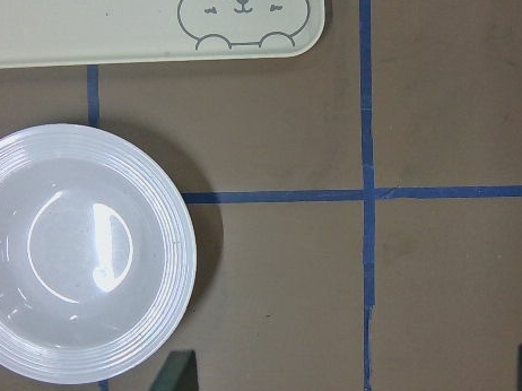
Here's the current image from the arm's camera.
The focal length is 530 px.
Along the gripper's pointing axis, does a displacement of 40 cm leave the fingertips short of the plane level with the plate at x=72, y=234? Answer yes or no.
No

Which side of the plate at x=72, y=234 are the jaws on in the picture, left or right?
Right

